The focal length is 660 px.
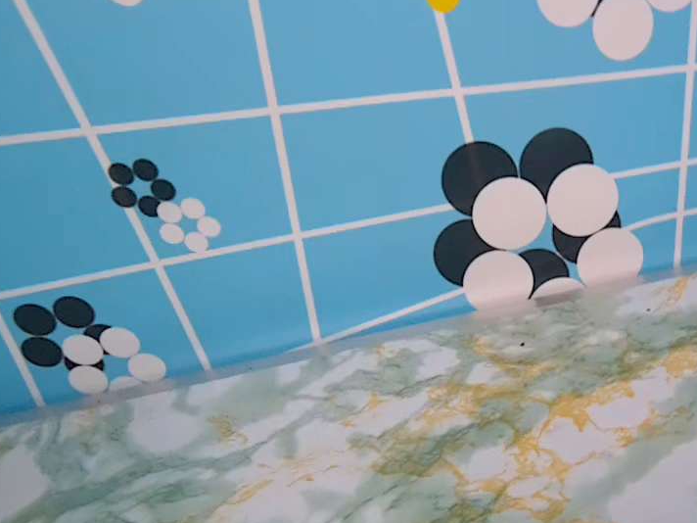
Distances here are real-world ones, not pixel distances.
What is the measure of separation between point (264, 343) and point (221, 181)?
120 millimetres

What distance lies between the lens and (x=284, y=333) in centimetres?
54.3

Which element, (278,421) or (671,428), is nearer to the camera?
(671,428)

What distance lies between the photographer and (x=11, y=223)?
522mm

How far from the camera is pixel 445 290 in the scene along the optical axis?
52.4 centimetres

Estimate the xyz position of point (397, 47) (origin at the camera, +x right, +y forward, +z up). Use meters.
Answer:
(0.036, 0.451, 0.129)

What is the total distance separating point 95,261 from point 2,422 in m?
0.115

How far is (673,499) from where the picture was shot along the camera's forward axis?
30.5 cm

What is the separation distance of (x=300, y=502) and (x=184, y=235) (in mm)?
210

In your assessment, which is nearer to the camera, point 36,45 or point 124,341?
point 36,45

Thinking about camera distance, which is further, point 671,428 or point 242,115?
point 242,115

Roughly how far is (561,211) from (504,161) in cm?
6.0

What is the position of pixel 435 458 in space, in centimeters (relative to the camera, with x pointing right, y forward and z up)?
(5.1, 38.2, -10.7)

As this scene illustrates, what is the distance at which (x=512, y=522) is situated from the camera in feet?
1.081

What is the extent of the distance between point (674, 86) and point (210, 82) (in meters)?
0.313

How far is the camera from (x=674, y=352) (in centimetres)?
39.2

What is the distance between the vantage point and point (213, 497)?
16.13 inches

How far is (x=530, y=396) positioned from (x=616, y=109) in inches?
8.22

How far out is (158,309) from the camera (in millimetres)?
542

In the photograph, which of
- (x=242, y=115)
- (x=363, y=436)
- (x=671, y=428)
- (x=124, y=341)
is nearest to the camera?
(x=671, y=428)

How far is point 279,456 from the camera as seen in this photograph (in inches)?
16.51

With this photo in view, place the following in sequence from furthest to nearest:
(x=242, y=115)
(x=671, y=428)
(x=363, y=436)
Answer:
1. (x=242, y=115)
2. (x=363, y=436)
3. (x=671, y=428)

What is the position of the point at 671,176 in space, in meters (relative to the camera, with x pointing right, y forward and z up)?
(0.249, 0.474, 0.065)
